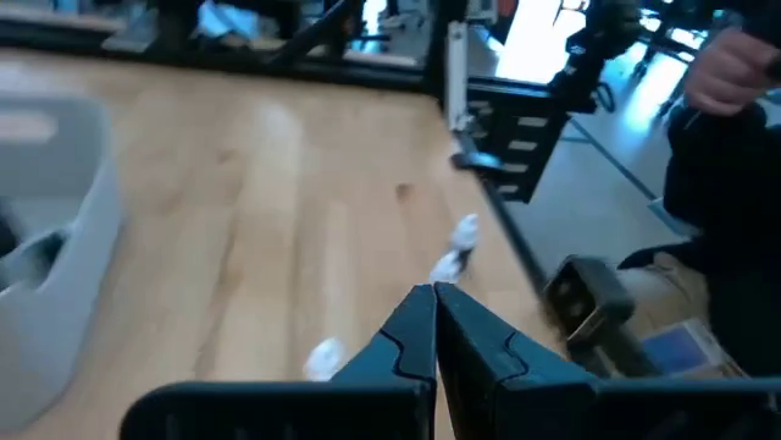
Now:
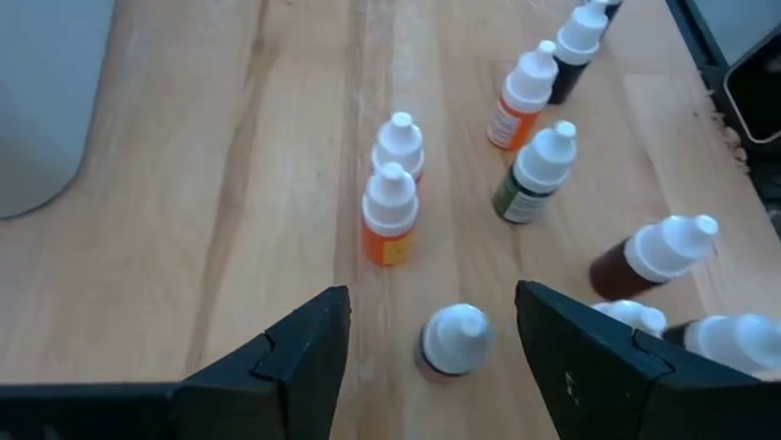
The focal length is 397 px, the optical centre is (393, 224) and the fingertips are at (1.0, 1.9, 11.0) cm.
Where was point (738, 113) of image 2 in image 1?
[556, 314]
